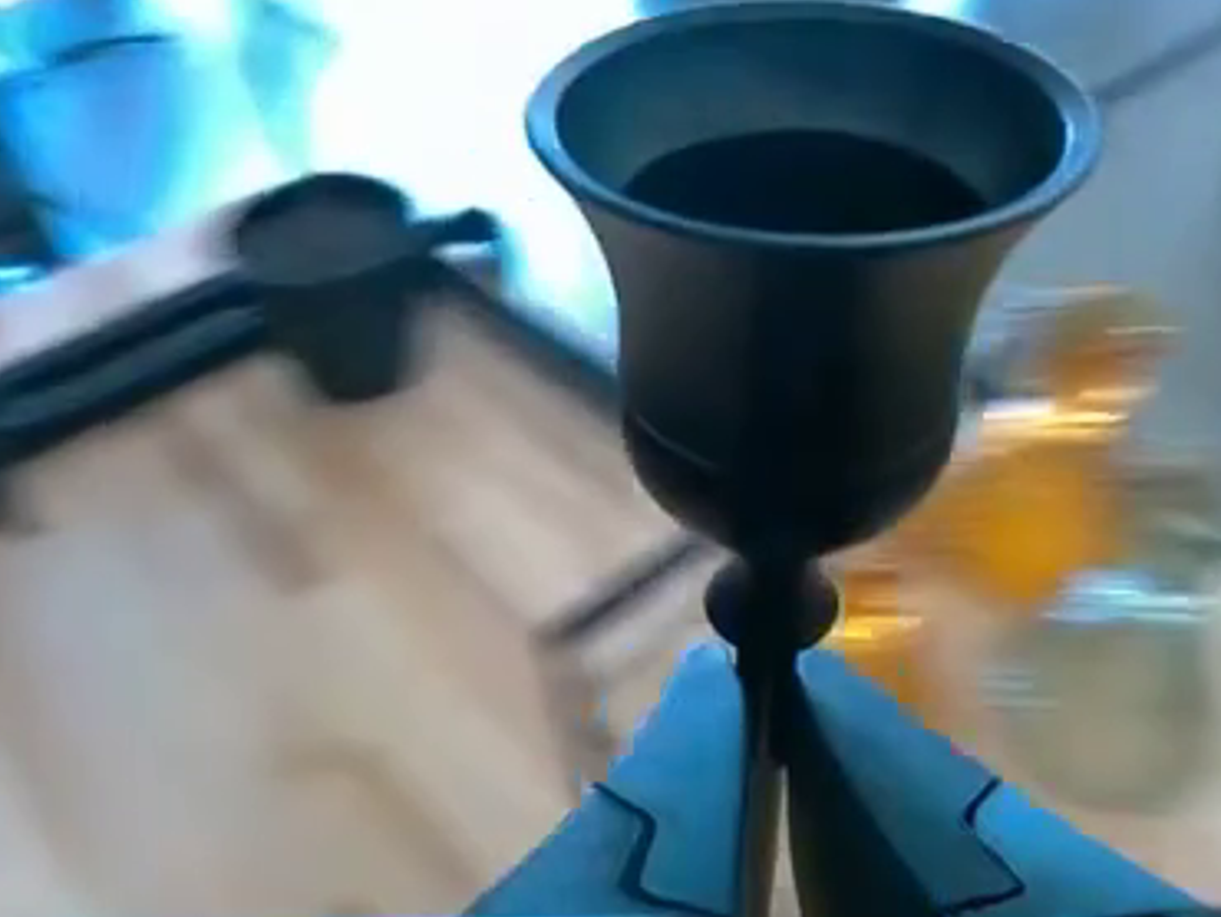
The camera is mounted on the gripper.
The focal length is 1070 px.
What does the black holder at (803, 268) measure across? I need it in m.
0.038m
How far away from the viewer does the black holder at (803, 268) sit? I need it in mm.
73mm
